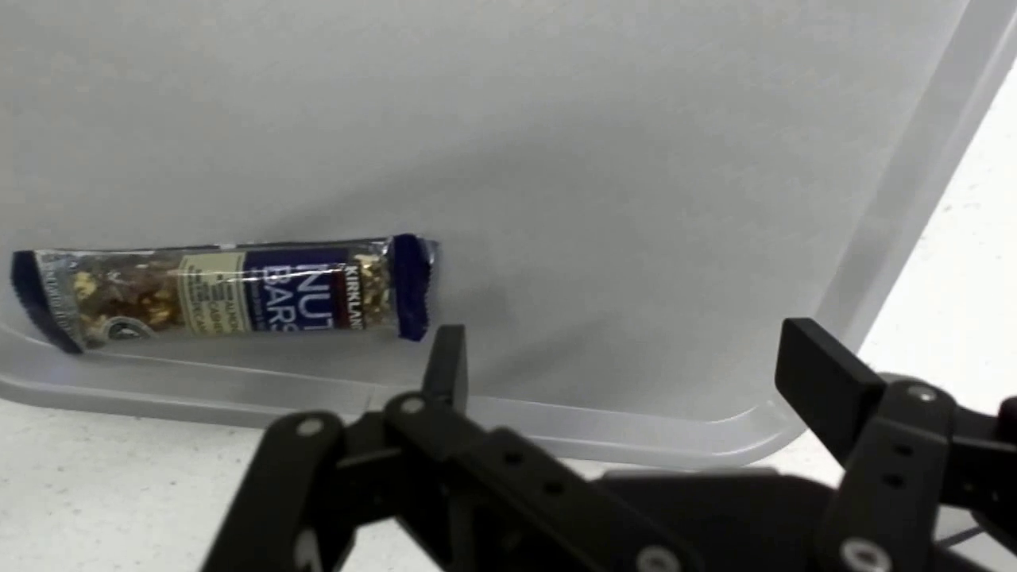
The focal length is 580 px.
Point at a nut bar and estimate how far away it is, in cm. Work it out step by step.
Pixel: (218, 295)
Edge pixels: (22, 303), (430, 286)
Span in the image = √((430 - 22)² + (303 - 286)²) = 408 px
Actual span ≈ 16.0 cm
Depth = focal length × actual span / span in the image = 580 × 16.0 / 408 = 22.7 cm
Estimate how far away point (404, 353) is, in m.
0.272
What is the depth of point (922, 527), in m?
0.073
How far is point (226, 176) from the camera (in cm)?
22.8
